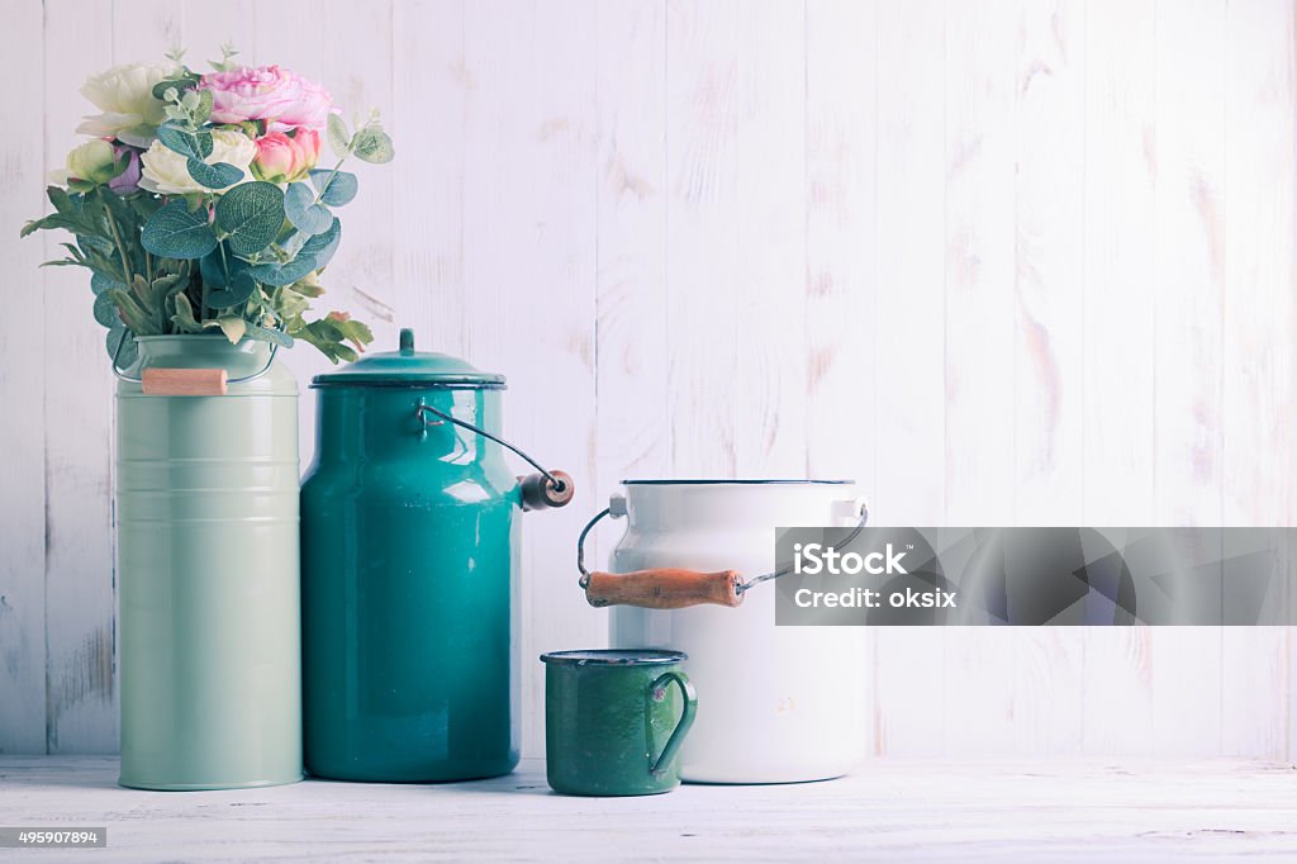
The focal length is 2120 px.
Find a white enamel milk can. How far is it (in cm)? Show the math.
Pixel: (737, 626)
Edges: (666, 480), (812, 778)
Span in pixels = √((812 − 666)² + (778 − 480)²) = 332 px
Physical span ≈ 19.7 cm
Distance = focal length × physical span / span in pixels = 2120 × 19.7 / 332 = 125.8 cm
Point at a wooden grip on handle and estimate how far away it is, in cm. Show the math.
Pixel: (664, 588)
Edges: (585, 589), (739, 588)
Span in pixels = √((739 − 585)² + (589 − 588)²) = 154 px
Physical span ≈ 9.0 cm
Distance = focal length × physical span / span in pixels = 2120 × 9.0 / 154 = 123.9 cm
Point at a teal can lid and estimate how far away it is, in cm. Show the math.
Pixel: (411, 370)
Edges: (317, 375), (503, 376)
Span in pixels = √((503 − 317)² + (376 − 375)²) = 186 px
Physical span ≈ 11.3 cm
Distance = focal length × physical span / span in pixels = 2120 × 11.3 / 186 = 128.8 cm
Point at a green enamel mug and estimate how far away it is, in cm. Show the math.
Pixel: (614, 720)
Edges: (554, 791), (679, 651)
Span in pixels = √((679 − 554)² + (791 − 651)²) = 188 px
Physical span ≈ 10.7 cm
Distance = focal length × physical span / span in pixels = 2120 × 10.7 / 188 = 120.7 cm
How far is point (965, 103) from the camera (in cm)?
145.0
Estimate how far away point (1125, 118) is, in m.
1.454
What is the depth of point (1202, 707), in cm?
144.9
